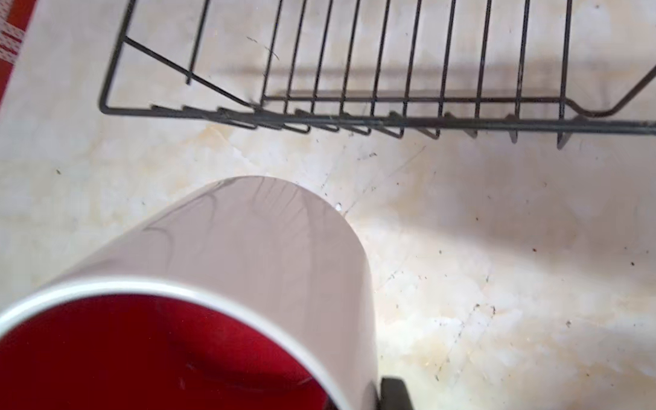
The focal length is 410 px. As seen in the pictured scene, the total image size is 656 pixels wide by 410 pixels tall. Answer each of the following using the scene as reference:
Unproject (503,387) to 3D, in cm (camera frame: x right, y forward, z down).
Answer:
(10.9, 24.6, 10.5)

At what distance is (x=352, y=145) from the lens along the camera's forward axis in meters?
0.319

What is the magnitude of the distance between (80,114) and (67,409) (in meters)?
0.451

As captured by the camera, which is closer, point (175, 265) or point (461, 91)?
point (175, 265)

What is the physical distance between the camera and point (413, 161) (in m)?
0.295

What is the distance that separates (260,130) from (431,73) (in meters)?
0.154

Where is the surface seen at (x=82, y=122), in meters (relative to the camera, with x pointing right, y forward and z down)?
(-0.269, 0.477, -0.088)

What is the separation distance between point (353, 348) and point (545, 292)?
0.208 meters

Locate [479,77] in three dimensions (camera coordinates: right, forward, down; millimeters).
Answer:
(110, 279, -86)

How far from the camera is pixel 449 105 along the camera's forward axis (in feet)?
0.945

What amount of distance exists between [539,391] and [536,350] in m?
0.021

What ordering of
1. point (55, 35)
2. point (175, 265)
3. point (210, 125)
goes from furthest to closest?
point (55, 35) → point (210, 125) → point (175, 265)

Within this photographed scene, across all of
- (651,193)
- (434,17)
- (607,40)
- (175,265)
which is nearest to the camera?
(175,265)

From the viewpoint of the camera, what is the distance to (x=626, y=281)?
0.738ft

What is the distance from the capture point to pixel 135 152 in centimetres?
43.1

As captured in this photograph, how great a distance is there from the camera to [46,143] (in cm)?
49.8

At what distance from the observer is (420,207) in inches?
11.34

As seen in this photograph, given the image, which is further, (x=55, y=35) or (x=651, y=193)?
(x=55, y=35)

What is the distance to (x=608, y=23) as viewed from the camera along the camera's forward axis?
0.249 m

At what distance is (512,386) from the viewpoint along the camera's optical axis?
0.244 meters

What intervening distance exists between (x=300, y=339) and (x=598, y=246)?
0.234 m

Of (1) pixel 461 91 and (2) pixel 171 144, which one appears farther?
(2) pixel 171 144

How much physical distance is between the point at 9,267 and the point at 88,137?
15.7 centimetres
